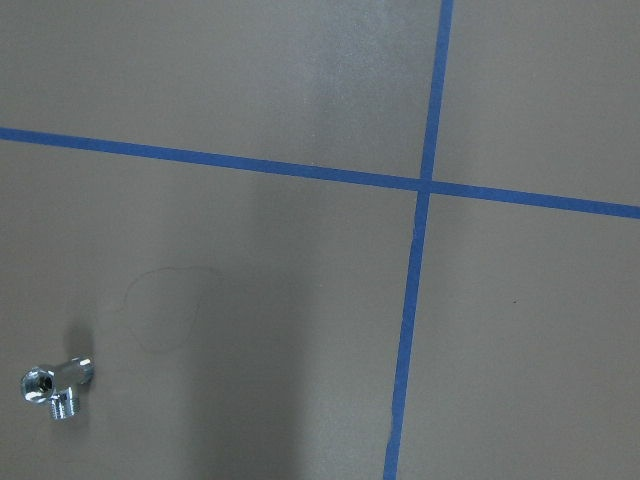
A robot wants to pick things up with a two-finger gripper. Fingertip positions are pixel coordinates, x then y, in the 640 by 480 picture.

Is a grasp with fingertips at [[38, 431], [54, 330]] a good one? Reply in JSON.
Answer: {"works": true}

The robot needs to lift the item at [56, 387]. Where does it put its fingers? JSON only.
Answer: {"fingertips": [[22, 400], [101, 370]]}

